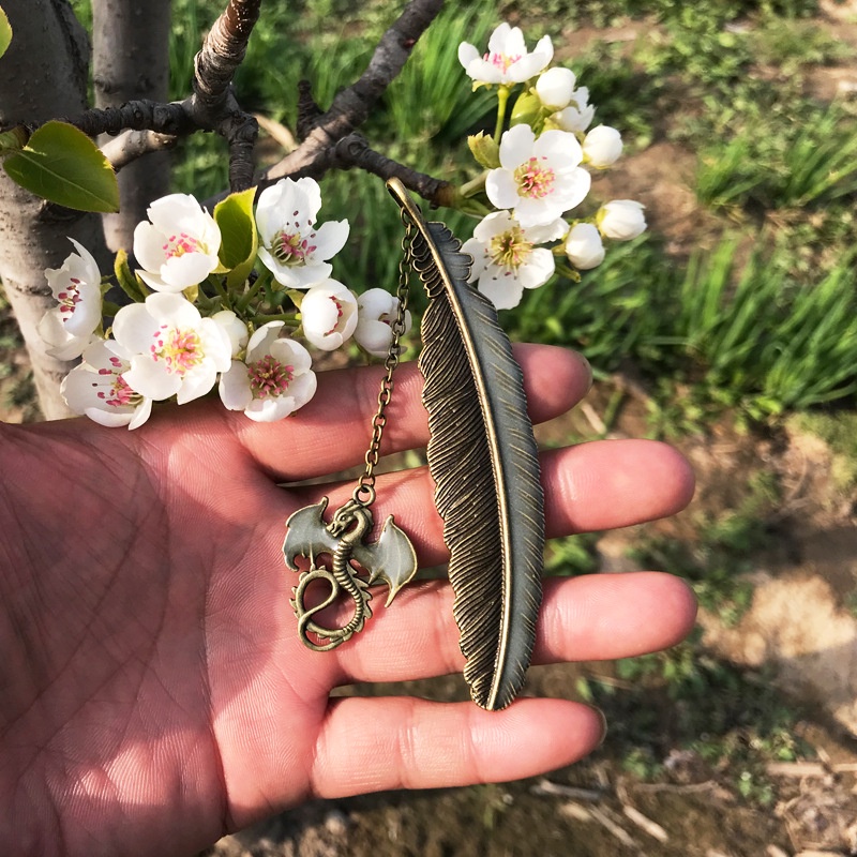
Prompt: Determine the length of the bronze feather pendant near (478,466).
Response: Approx. 0.11 m

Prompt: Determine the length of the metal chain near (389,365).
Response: Approx. 0.06 m

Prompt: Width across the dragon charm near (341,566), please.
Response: Approx. 0.03 m

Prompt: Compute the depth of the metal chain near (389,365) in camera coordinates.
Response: Approx. 0.25 m

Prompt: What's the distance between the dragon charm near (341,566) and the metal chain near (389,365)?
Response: Approx. 0.04 m

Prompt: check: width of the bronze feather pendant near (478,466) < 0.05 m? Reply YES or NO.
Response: YES

